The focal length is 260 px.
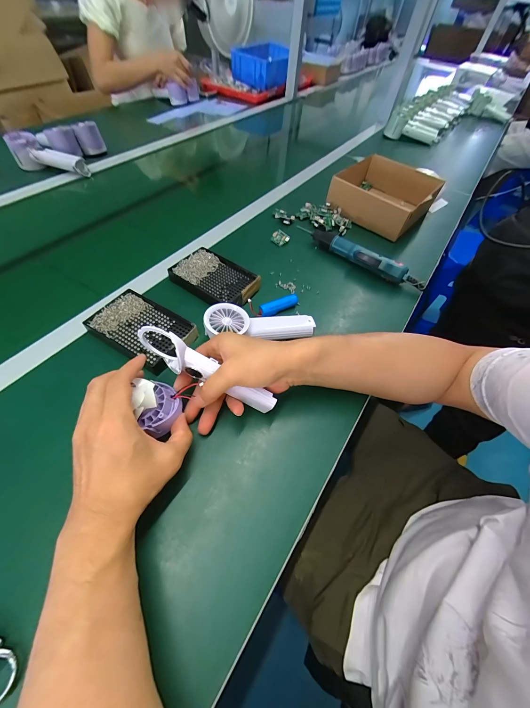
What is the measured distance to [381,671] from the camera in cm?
28.7

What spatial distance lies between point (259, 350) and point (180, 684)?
0.908 ft

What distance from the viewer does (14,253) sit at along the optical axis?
74.0 centimetres

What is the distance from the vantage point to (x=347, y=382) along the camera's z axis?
323 millimetres

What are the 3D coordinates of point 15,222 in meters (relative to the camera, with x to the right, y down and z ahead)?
(-0.655, -0.344, 0.691)

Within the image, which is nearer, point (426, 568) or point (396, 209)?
point (426, 568)

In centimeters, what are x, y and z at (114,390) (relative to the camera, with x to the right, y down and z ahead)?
(-14.1, 3.4, 24.7)

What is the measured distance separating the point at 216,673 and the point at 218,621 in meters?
0.030

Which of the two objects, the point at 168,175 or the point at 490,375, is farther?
the point at 168,175

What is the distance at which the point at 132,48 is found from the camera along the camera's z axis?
3.288 feet

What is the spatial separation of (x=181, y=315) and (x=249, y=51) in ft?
4.499

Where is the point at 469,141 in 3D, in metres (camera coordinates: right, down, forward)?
(0.959, -0.997, 1.234)

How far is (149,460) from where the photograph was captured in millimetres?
236

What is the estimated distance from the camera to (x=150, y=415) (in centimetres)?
29.2

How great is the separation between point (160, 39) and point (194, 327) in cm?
140.1

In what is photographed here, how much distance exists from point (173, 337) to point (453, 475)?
1.751 ft

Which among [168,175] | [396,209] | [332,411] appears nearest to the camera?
[332,411]

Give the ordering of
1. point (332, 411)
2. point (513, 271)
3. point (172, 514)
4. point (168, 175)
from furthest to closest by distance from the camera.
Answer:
point (168, 175)
point (513, 271)
point (332, 411)
point (172, 514)

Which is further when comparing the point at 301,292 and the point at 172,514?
the point at 301,292

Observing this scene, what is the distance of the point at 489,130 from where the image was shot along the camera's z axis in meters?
1.224

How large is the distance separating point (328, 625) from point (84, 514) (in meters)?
0.341

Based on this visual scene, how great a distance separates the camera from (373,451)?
53.6 cm

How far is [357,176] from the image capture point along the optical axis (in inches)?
27.45
